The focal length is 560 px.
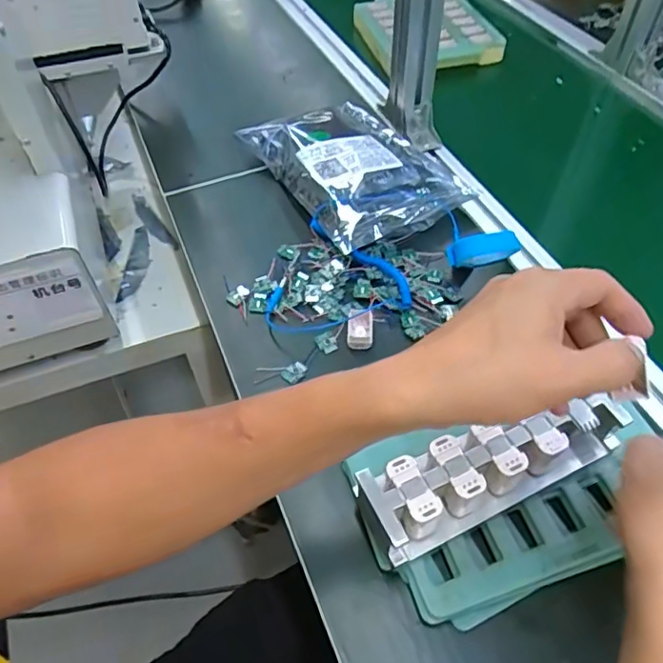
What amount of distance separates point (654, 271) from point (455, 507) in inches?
32.00

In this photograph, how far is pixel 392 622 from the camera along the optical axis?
1.203ft

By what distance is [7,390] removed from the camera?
0.60 meters

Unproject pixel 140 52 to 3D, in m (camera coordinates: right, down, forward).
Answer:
(-0.235, -0.343, 0.689)

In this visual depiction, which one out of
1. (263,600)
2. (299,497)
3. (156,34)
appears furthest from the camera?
(156,34)

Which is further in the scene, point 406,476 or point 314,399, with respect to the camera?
point 406,476

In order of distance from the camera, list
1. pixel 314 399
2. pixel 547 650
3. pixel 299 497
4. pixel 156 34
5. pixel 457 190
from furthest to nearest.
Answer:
1. pixel 156 34
2. pixel 457 190
3. pixel 299 497
4. pixel 547 650
5. pixel 314 399

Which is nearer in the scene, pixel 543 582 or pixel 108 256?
pixel 543 582

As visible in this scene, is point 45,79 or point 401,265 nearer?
point 401,265

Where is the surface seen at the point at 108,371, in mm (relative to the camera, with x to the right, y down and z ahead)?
(-255, 45, 639)

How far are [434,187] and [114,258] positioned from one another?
40.0 cm

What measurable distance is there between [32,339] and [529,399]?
483mm

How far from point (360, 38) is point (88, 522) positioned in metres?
0.90

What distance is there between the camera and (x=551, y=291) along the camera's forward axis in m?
0.28

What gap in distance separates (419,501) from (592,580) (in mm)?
134

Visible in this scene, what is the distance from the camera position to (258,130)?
2.207ft

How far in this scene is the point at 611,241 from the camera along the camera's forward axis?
39.34 inches

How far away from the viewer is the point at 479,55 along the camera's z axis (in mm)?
819

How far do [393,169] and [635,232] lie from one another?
580mm

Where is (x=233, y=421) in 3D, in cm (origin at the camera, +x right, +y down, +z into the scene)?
(-5.0, 4.6, 28.7)

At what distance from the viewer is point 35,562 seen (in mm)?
265

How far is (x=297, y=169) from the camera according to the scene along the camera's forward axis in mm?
628

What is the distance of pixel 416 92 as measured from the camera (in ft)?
2.16
